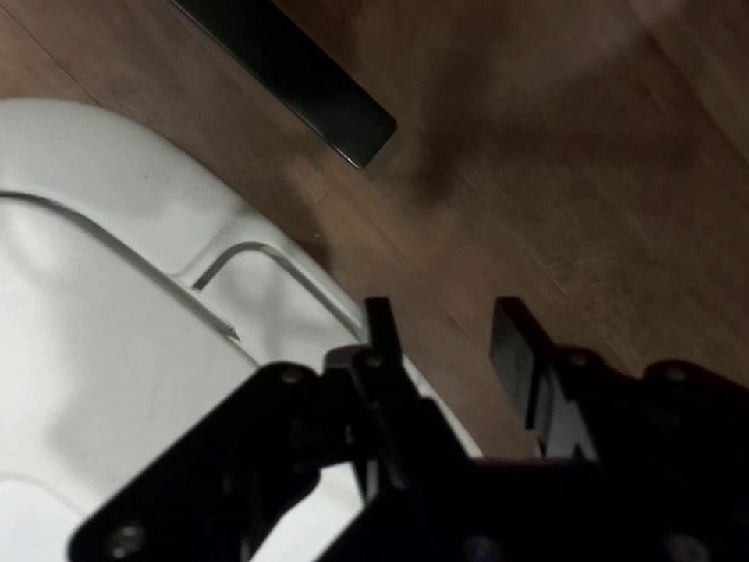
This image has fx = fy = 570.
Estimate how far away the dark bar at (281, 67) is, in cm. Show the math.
Real size ≈ 8.5 cm
Opposite edges: (265, 87), (309, 37)
Size in pixels = √((309 − 265)² + (87 − 37)²) = 67 px
Distance from the camera = focal length × real size ÷ size in pixels = 570 × 8.5 ÷ 67 = 72.3 cm
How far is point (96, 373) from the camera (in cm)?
21.6
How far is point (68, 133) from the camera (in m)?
0.214
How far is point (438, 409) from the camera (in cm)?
10.2
